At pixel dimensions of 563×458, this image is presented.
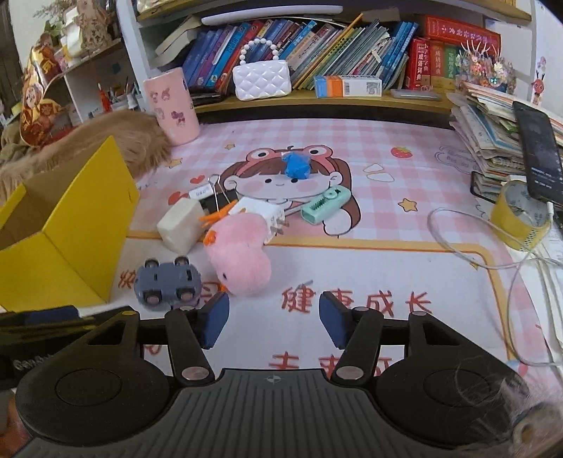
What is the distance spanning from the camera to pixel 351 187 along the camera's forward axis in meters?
0.332

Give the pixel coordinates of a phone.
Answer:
(538, 155)

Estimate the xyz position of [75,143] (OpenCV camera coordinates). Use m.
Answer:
(-0.427, -0.196, 0.425)

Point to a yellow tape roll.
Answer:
(520,215)

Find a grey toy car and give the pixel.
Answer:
(169, 282)

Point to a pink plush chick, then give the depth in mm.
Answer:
[242, 257], 217 mm

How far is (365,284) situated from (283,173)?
21.1cm

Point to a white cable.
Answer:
(459, 253)

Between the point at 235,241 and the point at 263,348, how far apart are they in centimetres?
9.4

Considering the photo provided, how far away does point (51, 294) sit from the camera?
222mm

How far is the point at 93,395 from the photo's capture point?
0.040 metres

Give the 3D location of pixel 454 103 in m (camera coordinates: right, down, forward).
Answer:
(0.415, -0.299, 0.440)

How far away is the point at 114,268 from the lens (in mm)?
283

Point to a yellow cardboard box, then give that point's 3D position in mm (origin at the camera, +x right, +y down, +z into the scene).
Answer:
(70, 239), at (-202, 5, 207)

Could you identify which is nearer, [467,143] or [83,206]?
[83,206]

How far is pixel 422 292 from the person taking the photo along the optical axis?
21.1cm

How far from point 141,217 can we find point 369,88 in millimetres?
503

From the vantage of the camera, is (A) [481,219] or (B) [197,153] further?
(B) [197,153]

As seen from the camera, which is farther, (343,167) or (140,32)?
(140,32)

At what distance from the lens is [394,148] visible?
39.4cm

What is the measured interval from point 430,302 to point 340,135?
344mm

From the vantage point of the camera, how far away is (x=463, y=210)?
27.3 centimetres

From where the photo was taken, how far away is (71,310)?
16.7cm
